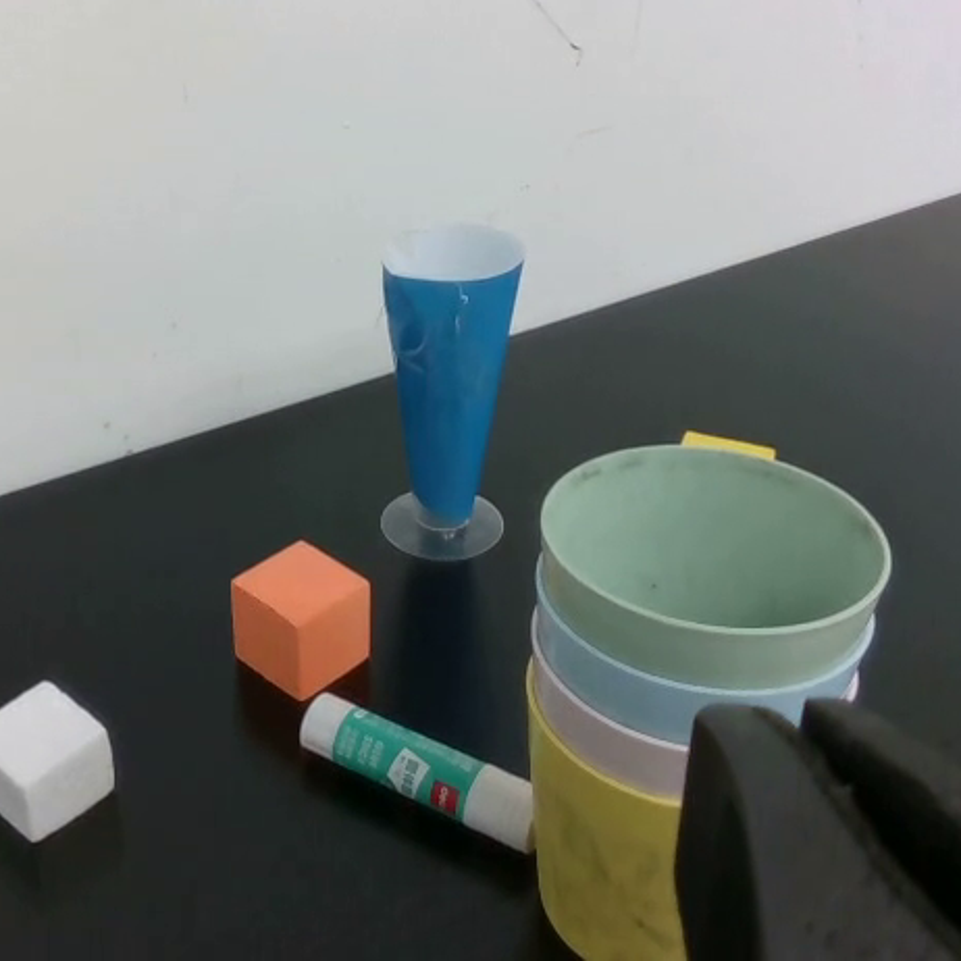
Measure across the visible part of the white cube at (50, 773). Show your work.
Actual size: about 4.3 cm
Edge pixels: (4, 707), (79, 814)
Size in the image = sqrt((79 - 4)^2 + (814 - 707)^2) = 131 px
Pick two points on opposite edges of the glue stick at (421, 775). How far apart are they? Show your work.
Actual size: about 1.9 cm
Edge pixels: (411, 797), (437, 742)
Size in the image = sqrt((437 - 411)^2 + (797 - 742)^2) = 61 px
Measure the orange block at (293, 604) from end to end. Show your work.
Actual size: about 4.9 cm
Edge pixels: (268, 560), (336, 677)
Size in the image = sqrt((336 - 268)^2 + (677 - 560)^2) = 135 px
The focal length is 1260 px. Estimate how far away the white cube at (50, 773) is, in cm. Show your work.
Distance from the camera = focal length * actual size / size in the image = 1260 * 4.3 / 131 = 41.4 cm
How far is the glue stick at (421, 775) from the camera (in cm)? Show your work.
Distance from the camera = focal length * actual size / size in the image = 1260 * 1.9 / 61 = 39.2 cm
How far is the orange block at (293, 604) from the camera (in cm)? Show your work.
Distance from the camera = focal length * actual size / size in the image = 1260 * 4.9 / 135 = 45.7 cm
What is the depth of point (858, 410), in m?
0.639
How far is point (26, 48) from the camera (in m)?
0.514
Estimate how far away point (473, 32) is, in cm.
62.6
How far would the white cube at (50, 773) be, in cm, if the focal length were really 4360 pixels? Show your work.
Distance from the camera = focal length * actual size / size in the image = 4360 * 4.3 / 131 = 143.1 cm
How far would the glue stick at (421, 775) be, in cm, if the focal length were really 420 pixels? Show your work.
Distance from the camera = focal length * actual size / size in the image = 420 * 1.9 / 61 = 13.1 cm
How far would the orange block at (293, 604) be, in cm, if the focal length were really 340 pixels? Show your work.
Distance from the camera = focal length * actual size / size in the image = 340 * 4.9 / 135 = 12.3 cm
